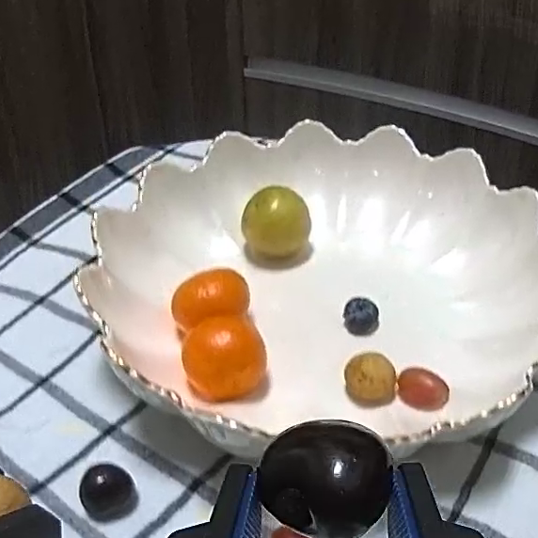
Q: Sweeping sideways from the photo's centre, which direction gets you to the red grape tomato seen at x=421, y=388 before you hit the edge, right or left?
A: right
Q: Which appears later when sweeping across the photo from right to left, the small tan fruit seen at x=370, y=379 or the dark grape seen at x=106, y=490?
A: the dark grape
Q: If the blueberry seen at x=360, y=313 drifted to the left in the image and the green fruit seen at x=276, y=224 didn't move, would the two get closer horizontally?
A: yes
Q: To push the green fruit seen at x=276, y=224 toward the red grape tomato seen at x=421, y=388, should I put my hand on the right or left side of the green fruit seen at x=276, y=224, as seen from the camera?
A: left
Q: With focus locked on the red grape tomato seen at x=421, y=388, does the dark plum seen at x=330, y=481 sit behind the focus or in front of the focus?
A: in front of the focus
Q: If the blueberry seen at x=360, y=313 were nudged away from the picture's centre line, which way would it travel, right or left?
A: right
